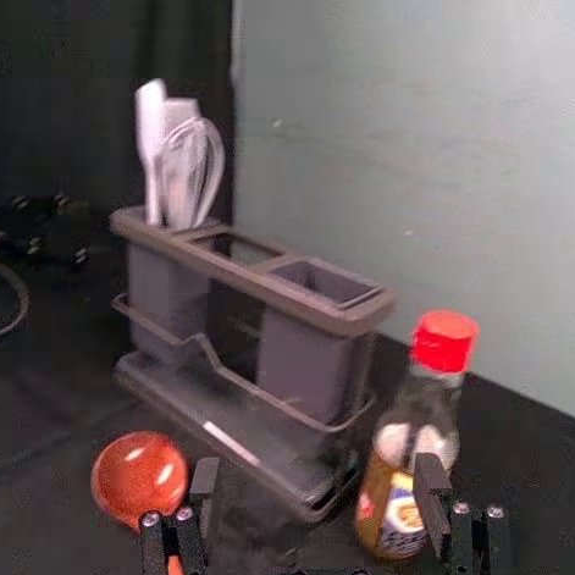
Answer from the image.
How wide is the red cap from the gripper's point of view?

~3.0 cm

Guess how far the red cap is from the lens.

~24.3 cm

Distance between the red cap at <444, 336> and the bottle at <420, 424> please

~5.7 cm

